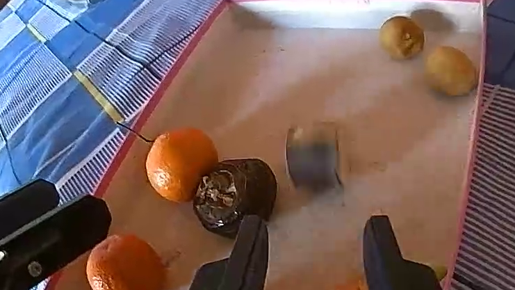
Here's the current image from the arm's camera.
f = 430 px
If the orange at (x=180, y=162) and the dark purple fruit chunk traded places in a tray, with the orange at (x=180, y=162) moving to where the dark purple fruit chunk is, which way in the image would the orange at (x=180, y=162) move, right or left?
A) left
B) right
B
If a grasp were aimed at the exact centre of this view, on which side of the gripper would the orange at (x=180, y=162) be, right or left?
A) left
B) right
A
Which direction, left or right from the camera's perspective, does the dark purple fruit chunk travel if someone pushes it directly toward the wrinkled black fruit at (x=232, y=197)?
A) right
B) left
B
